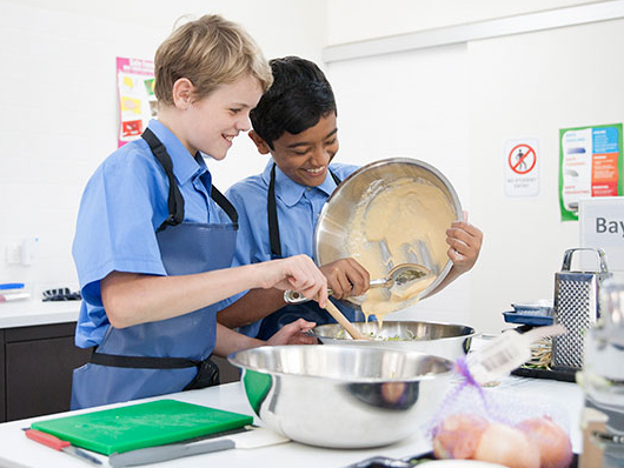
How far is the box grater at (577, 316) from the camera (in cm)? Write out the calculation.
Edges: (590, 247), (556, 368)
True span ≈ 25.4 cm
Span in pixels = √((590 − 556)² + (368 − 247)²) = 126 px
Focal length ≈ 760 px
Distance from the camera = focal length × true span ÷ span in pixels = 760 × 25.4 ÷ 126 = 153.2 cm
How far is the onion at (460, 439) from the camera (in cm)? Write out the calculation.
Edges: (433, 435), (482, 435)
True span ≈ 5.8 cm
Span in pixels = 482 − 433 = 49 px
Distance from the camera = focal length × true span ÷ span in pixels = 760 × 5.8 ÷ 49 = 90.0 cm
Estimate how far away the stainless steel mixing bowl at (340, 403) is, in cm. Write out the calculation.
Edges: (230, 362), (453, 364)
True span ≈ 30.2 cm
Span in pixels = √((453 − 230)² + (364 − 362)²) = 223 px
Distance from the camera = focal length × true span ÷ span in pixels = 760 × 30.2 ÷ 223 = 102.9 cm
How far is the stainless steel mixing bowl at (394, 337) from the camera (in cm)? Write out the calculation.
Edges: (316, 326), (470, 345)
True span ≈ 33.4 cm
Span in pixels = √((470 − 316)² + (345 − 326)²) = 155 px
Distance from the camera = focal length × true span ÷ span in pixels = 760 × 33.4 ÷ 155 = 163.8 cm
